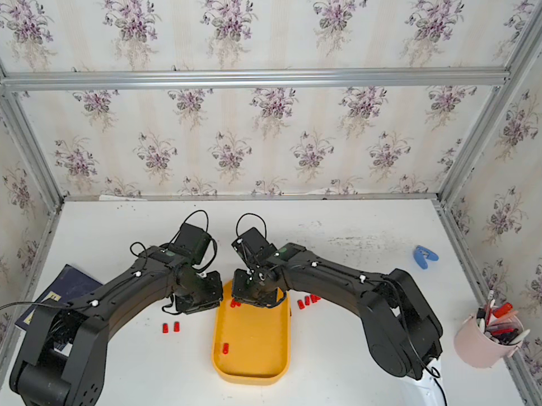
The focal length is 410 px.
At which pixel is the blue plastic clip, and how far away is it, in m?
(421, 254), 1.084 m
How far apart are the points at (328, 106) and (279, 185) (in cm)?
28.7
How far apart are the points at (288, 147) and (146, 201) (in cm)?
45.1
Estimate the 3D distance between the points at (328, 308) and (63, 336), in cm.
66.3
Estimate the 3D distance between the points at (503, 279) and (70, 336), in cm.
103.1
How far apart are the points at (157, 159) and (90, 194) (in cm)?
25.0
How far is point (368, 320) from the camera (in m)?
0.561
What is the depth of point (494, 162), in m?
1.065
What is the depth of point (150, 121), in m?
1.080
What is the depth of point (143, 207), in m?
1.222
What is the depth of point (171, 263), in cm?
66.0
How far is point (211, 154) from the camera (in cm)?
116.6
